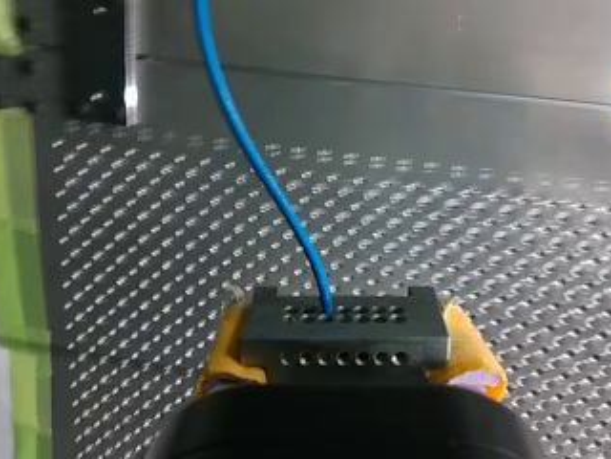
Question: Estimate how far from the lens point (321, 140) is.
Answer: 16.8in

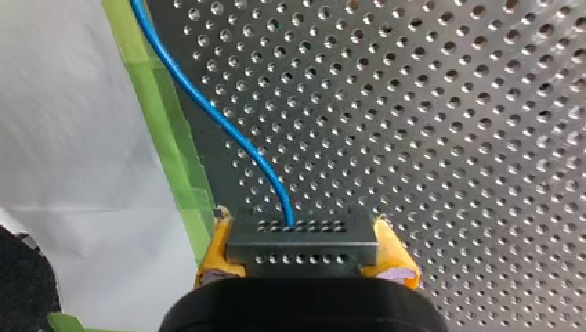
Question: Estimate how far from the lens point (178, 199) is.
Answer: 16.7in

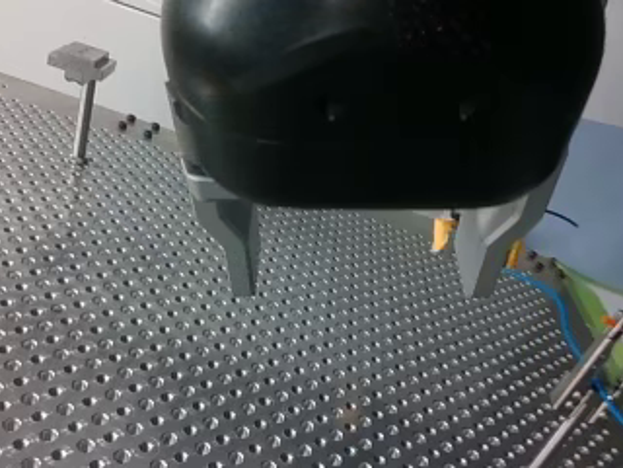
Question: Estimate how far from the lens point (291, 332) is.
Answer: 18.1in

